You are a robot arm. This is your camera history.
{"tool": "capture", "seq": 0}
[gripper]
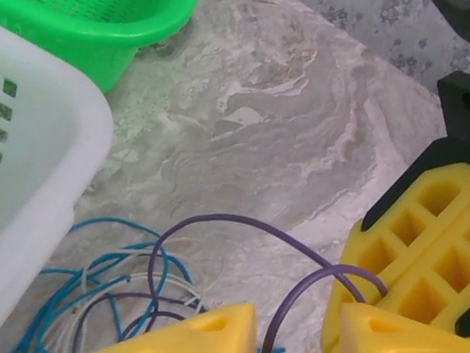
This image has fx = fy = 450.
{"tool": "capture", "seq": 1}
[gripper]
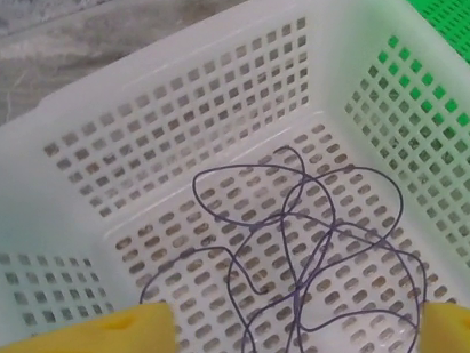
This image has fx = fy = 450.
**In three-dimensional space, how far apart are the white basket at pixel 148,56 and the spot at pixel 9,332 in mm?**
About 141 mm apart.

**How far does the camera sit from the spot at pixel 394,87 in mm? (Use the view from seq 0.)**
I'd say 503 mm.

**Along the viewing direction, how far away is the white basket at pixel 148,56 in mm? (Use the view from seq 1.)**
238 mm from the camera.

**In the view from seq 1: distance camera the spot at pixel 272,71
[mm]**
It's about 287 mm away.

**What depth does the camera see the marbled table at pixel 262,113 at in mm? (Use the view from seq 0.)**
Depth: 394 mm.

